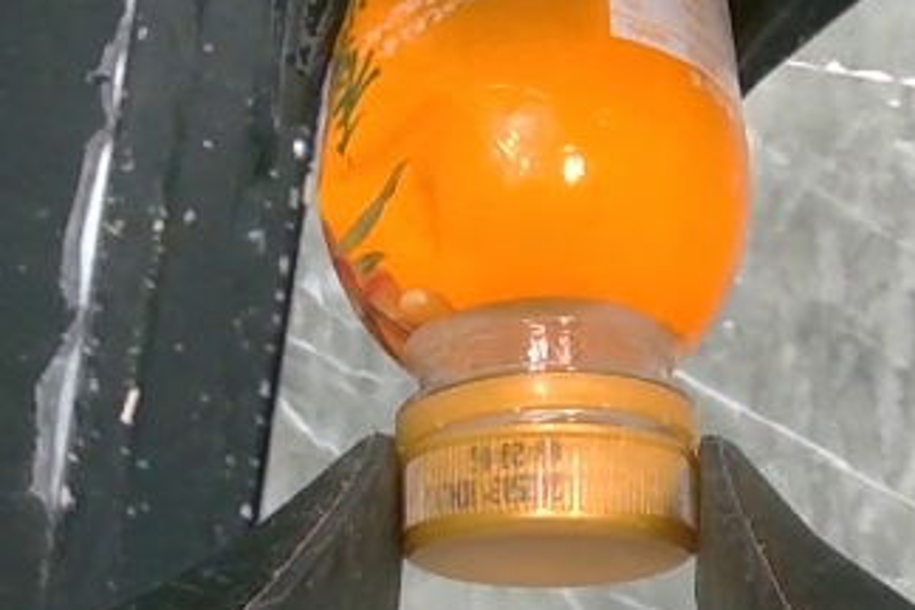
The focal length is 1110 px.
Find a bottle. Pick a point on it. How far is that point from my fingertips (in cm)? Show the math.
Where the fingertips would meet: at (546, 465), depth ~ 14.9 cm
Bottle: at (537, 136), depth ~ 14.2 cm
Forward = object depth - fingertip depth = 14.2 - 14.9 = -0.7 cm
Right of the fingertips ~ -0.1 cm
Down from the fingertips ~ -4.3 cm
Distance = sqrt(forward**2 + right**2 + down**2) = sqrt((-0.7)**2 + (-0.1)**2 + (-4.3)**2) = 4.4 cm
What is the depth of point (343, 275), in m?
0.16
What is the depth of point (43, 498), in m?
0.36
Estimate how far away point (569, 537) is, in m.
0.13
